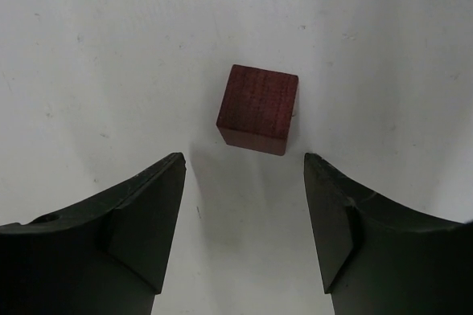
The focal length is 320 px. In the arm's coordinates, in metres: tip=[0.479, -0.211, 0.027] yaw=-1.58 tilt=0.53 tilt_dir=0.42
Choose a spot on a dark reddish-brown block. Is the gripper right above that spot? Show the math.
Dark reddish-brown block: at (256, 112)
Going straight down, the gripper lands at: (246, 153)
Gap right in the picture ≈ 0.009 m
Gap up in the picture ≈ 0.028 m
Picture right, in the arm's axes = (cos(yaw), sin(yaw)) = (cos(-1.58), sin(-1.58)) = (-0.009, -1.000)
Picture up, in the arm's axes = (-sin(yaw), cos(yaw)) = (1.000, -0.009)
Move = gap right × picture right + gap up × picture up = 0.009 × (-0.009, -1.000) + 0.028 × (1.000, -0.009) = (0.028, -0.009) m
Target = tip + move = (0.479, -0.211) + (0.028, -0.009) = (0.507, -0.220) m
Distance to move = √(0.028² + (-0.009)²) = 0.029 m
Lined up (within 0.02 m)? 0.029 ≥ 0.02, so no
